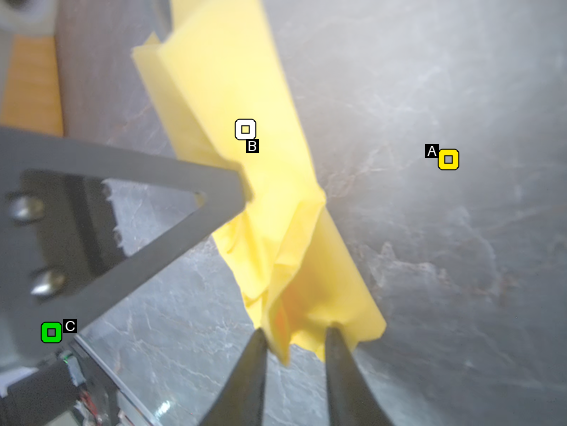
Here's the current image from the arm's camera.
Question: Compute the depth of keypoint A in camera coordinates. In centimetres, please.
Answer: 7.1 cm or so.

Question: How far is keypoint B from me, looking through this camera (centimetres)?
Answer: It's roughly 9.5 cm from the lens.

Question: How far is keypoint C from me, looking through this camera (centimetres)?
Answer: Maybe 7.4 cm.

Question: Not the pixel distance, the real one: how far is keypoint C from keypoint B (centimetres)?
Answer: About 8.5 cm apart.

